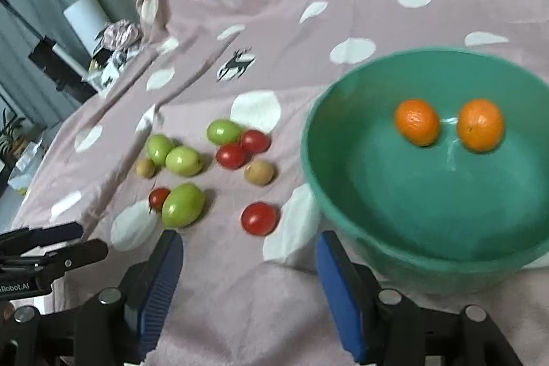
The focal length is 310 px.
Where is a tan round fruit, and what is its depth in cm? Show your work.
Location: (259, 173)
Edge pixels: (246, 168), (274, 177)
Size in pixels = sqrt((274 - 246)**2 + (177 - 168)**2) = 29 px
Actual size ~ 2.8 cm
Depth = focal length * actual size / size in pixels = 310 * 2.8 / 29 = 29.9 cm
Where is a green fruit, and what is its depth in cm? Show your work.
Location: (184, 204)
Edge pixels: (165, 227), (198, 188)
Size in pixels = sqrt((198 - 165)**2 + (227 - 188)**2) = 51 px
Actual size ~ 5.1 cm
Depth = focal length * actual size / size in pixels = 310 * 5.1 / 51 = 31.0 cm
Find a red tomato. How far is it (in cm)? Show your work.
Location: (259, 218)
Edge pixels: (240, 219), (278, 219)
Size in pixels = 278 - 240 = 38 px
Actual size ~ 3.1 cm
Depth = focal length * actual size / size in pixels = 310 * 3.1 / 38 = 25.3 cm
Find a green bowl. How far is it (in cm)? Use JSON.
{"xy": [444, 218], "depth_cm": 19.8}
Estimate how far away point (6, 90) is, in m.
1.861
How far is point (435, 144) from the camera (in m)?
0.243
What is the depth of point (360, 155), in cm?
25.6
